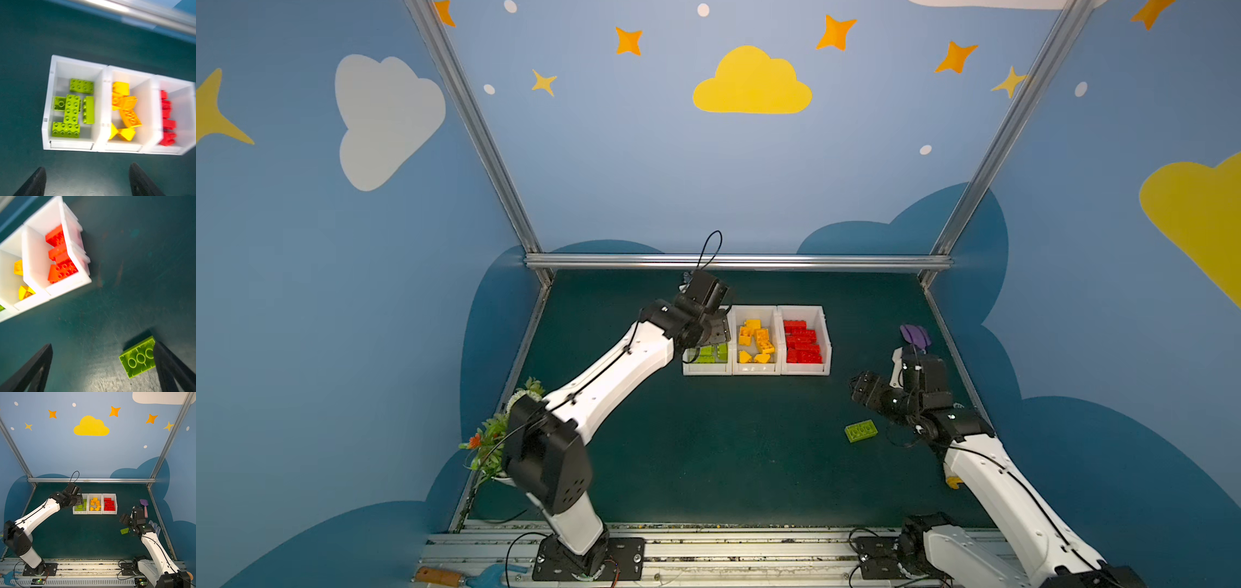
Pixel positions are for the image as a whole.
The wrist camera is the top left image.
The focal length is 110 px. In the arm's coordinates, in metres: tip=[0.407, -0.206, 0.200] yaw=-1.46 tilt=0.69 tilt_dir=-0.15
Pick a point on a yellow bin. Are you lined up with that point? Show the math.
Yellow bin: pixel (131, 76)
Where the gripper would land if it went straight down: (69, 145)
Offset right in the picture: about 0.140 m
Offset up in the picture: about 0.146 m
Picture right, in the arm's axes = (cos(yaw), sin(yaw)) = (cos(-1.46), sin(-1.46)) = (0.111, -0.994)
Picture up, in the arm's axes = (-sin(yaw), cos(yaw)) = (0.994, 0.111)
Move = offset right * picture right + offset up * picture up = 0.140 * (0.111, -0.994) + 0.146 * (0.994, 0.111) = (0.161, -0.123) m
Goal = tip + move = (0.407, -0.206) + (0.161, -0.123) = (0.568, -0.329) m
Length of the move = sqrt(0.161^2 + (-0.123)^2) = 0.203 m
Lined up (within 0.02 m)? 0.203 >= 0.02, so no
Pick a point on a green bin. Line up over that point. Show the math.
Green bin: pixel (76, 69)
Where the gripper would land if it went straight down: (69, 145)
Offset right in the picture: about 0.012 m
Offset up in the picture: about 0.158 m
Picture right, in the arm's axes = (cos(yaw), sin(yaw)) = (cos(-1.46), sin(-1.46)) = (0.111, -0.994)
Picture up, in the arm's axes = (-sin(yaw), cos(yaw)) = (0.994, 0.111)
Move = offset right * picture right + offset up * picture up = 0.012 * (0.111, -0.994) + 0.158 * (0.994, 0.111) = (0.158, 0.006) m
Goal = tip + move = (0.407, -0.206) + (0.158, 0.006) = (0.565, -0.200) m
Length of the move = sqrt(0.158^2 + 0.006^2) = 0.158 m
Lined up already (within 0.02 m)? 0.158 >= 0.02, so no
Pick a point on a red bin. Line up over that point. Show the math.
Red bin: pixel (177, 92)
Where the gripper would land if it went straight down: (69, 145)
Offset right in the picture: about 0.296 m
Offset up in the picture: about 0.125 m
Picture right, in the arm's axes = (cos(yaw), sin(yaw)) = (cos(-1.46), sin(-1.46)) = (0.111, -0.994)
Picture up, in the arm's axes = (-sin(yaw), cos(yaw)) = (0.994, 0.111)
Move = offset right * picture right + offset up * picture up = 0.296 * (0.111, -0.994) + 0.125 * (0.994, 0.111) = (0.157, -0.280) m
Goal = tip + move = (0.407, -0.206) + (0.157, -0.280) = (0.564, -0.486) m
Length of the move = sqrt(0.157^2 + (-0.280)^2) = 0.321 m
Lined up already (within 0.02 m)? 0.321 >= 0.02, so no
